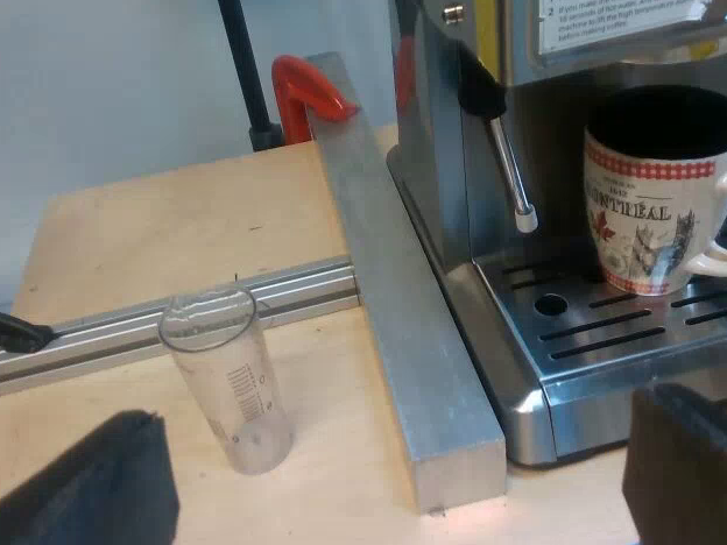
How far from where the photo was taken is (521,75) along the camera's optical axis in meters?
0.271

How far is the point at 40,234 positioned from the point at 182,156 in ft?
1.731

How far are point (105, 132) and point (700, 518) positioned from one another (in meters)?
1.156

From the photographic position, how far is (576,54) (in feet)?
0.881

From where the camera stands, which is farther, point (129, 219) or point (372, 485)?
point (129, 219)

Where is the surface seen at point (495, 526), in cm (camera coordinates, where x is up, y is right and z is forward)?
(-13.6, 7.0, 37.4)

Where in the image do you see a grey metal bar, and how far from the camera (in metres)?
(399,310), 0.444 metres

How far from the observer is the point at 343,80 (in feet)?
2.317

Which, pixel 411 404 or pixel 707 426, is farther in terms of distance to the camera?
pixel 411 404

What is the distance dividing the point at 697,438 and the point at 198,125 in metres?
1.125

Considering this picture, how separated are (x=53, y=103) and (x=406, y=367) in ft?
2.935

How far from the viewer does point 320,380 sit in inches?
18.65

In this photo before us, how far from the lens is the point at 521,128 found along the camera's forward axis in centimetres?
41.2

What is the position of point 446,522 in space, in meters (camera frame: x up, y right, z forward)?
(-0.135, 0.045, 0.380)

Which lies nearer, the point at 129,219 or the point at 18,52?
the point at 129,219

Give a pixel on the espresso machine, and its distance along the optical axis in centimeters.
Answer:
[459,124], 40.8 centimeters

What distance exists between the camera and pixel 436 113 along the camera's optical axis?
405 mm

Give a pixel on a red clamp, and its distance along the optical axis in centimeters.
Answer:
(306,94), 67.5 centimeters

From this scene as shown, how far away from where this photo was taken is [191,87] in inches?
43.62

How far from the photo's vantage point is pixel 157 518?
0.381ft

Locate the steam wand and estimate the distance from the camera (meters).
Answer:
(510, 170), 0.416 meters

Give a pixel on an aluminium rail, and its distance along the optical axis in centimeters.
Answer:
(120,333), 50.4 centimeters

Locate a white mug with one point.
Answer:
(650, 199)
